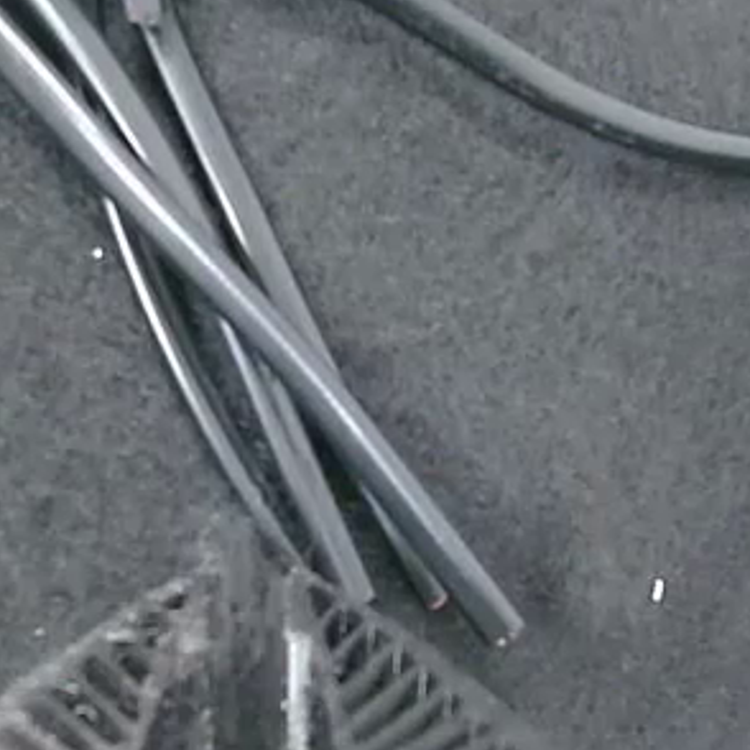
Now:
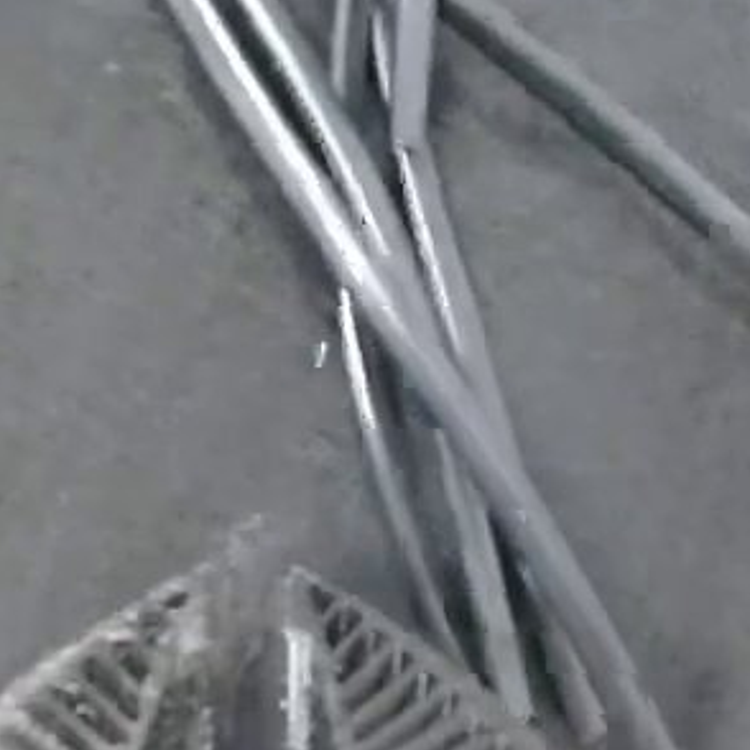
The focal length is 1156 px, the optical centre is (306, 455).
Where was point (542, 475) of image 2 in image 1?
[349, 353]
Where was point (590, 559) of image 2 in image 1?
[413, 432]
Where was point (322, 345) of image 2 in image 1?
[95, 252]
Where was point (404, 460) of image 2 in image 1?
[201, 361]
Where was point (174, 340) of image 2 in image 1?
out of view
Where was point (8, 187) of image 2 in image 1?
out of view
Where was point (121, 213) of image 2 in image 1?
out of view
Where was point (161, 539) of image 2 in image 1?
out of view
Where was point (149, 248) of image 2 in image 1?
out of view
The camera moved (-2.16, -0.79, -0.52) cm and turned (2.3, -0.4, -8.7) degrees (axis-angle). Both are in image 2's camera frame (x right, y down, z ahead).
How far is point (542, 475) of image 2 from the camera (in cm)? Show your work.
In image 1: (349, 353)
Lens distortion: small
Without the rotation = (349, 353) rotated by (-2.3, 0.4, 8.7) degrees = (368, 408)
Parallax in x = 368 - 542 = -174 px
Pixels from centre = 368 - 306 = 62 px
Depth = (focal length * move right - pixels from centre * move ahead) / parallax = (1156 * (-2.16) - 62 * (-0.52)) / (-174) = (-2496.96 - (-32.24)) / (-174) = -2464.72 / (-174) = 14.2 cm
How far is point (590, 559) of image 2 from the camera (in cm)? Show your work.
In image 1: (413, 432)
Lens distortion: small
Without the rotation = (413, 432) rotated by (-2.3, 0.4, 8.7) degrees = (420, 495)
Parallax in x = 420 - 590 = -170 px
Pixels from centre = 420 - 306 = 114 px
Depth = (focal length * move right - pixels from centre * move ahead) / parallax = (1156 * (-2.16) - 114 * (-0.52)) / (-170) = (-2496.96 - (-59.28)) / (-170) = -2437.68 / (-170) = 14.3 cm
